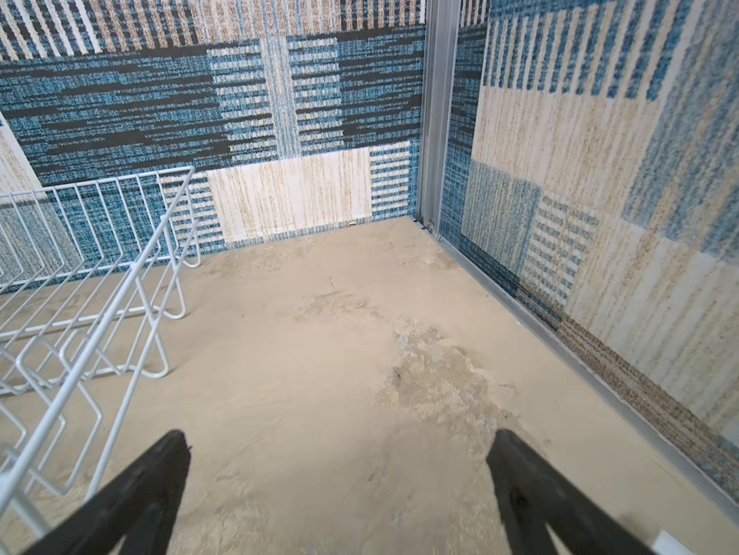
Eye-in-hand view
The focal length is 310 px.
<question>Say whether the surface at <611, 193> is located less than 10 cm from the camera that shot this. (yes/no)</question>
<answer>no</answer>
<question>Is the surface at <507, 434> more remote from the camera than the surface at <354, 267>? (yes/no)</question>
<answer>no</answer>
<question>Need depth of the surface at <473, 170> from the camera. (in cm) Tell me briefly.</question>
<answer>About 45.7 cm from the camera.</answer>
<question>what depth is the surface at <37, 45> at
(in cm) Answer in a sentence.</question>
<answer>The depth is 31.9 cm.</answer>
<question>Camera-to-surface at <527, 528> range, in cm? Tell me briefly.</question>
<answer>Estimated at 8.5 cm.</answer>
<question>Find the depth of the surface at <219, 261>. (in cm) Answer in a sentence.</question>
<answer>It's about 43.4 cm away.</answer>
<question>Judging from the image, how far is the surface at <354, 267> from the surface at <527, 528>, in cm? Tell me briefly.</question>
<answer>Just about 34.3 cm.</answer>
